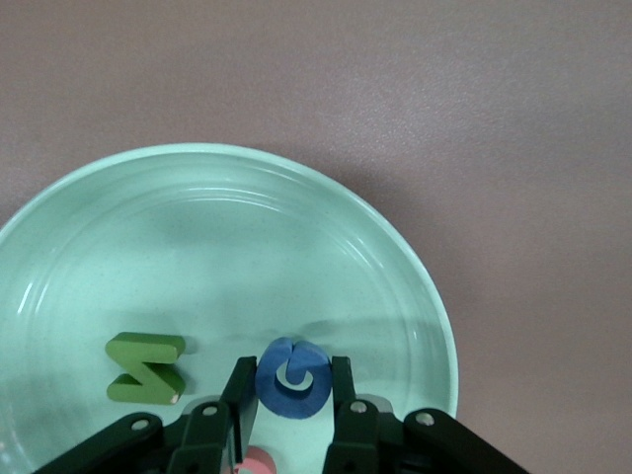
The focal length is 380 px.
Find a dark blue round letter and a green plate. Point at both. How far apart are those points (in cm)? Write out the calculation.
Dark blue round letter: pixel (291, 379), depth ~ 14.7 cm
Green plate: pixel (415, 285), depth ~ 14.4 cm
Gap in the image plane ~ 5.9 cm
Depth gap = 14.7 - 14.4 = 0.3 cm
Straight-line distance = sqrt(gap in the image plane**2 + depth gap**2) = sqrt(5.9**2 + 0.3**2) = 5.9 cm
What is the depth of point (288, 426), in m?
0.175
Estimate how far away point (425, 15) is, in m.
0.147
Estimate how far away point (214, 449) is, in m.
0.091
